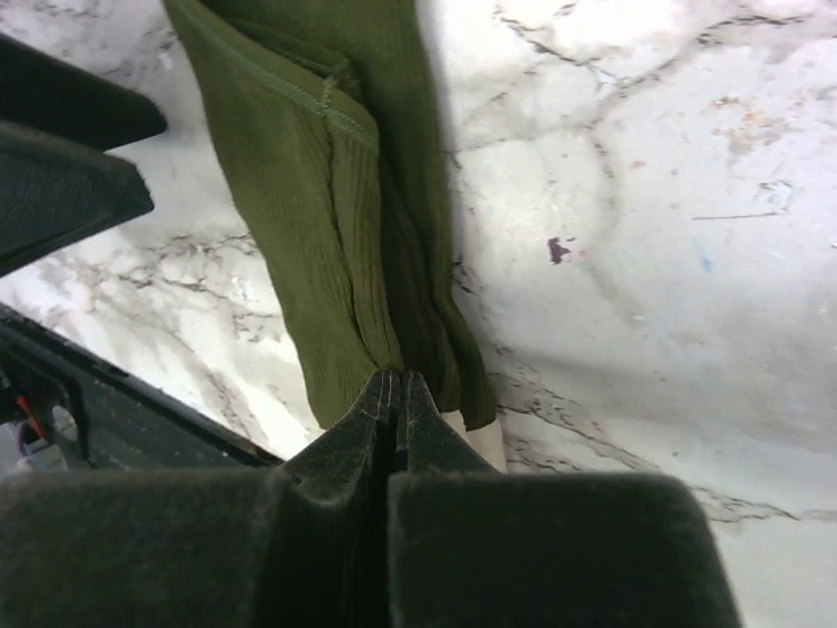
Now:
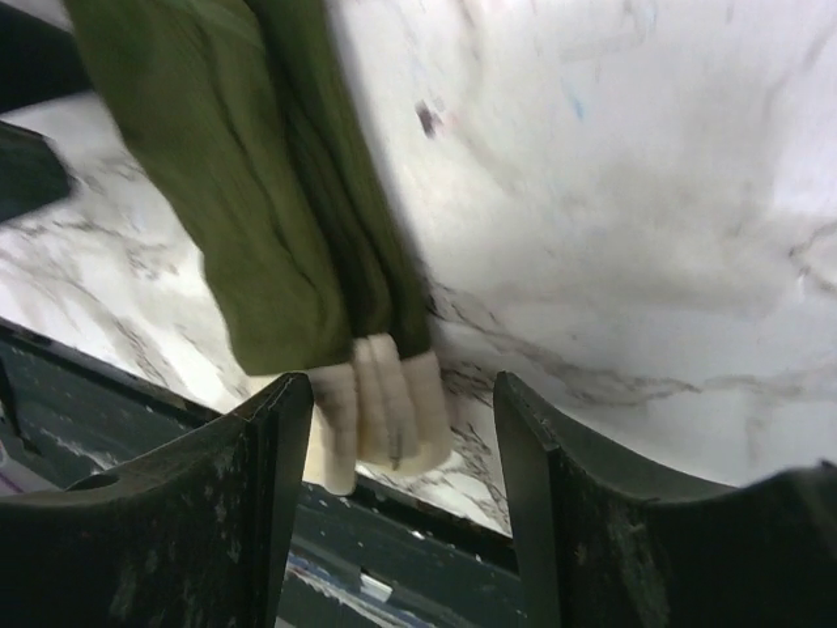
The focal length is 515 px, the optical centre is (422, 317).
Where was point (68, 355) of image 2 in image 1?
[146, 391]
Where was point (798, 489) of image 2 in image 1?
on the gripper
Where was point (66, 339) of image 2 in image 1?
[152, 380]
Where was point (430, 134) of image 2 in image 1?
[558, 262]
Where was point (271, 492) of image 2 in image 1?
on the gripper
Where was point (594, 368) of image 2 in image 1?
[692, 484]
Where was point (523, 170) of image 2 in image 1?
[645, 306]
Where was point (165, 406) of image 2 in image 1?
[239, 451]
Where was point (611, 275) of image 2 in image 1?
[719, 406]
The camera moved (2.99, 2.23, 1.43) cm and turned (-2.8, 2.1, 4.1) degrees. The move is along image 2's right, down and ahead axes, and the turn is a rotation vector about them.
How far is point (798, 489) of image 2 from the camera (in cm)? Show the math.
Same point in image 1: it moves with the camera, so can't triangulate
Estimated depth ≈ 3.2 cm
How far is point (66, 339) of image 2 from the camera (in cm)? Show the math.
Same point in image 1: (152, 380)
Lens distortion: small
Without the rotation = (152, 380) rotated by (2.8, -2.1, -4.1) degrees = (134, 376)
Parallax in x = 134 − 66 = 68 px
Pixels from centre = 134 − 422 = -288 px
Depth = (focal length × move right − pixels from centre × move ahead) ÷ parallax = (515 × 2.99 − (-288) × 1.43) ÷ 68 = (1539.85 − (-411.84)) ÷ 68 = 1951.69 ÷ 68 = 28.7 cm
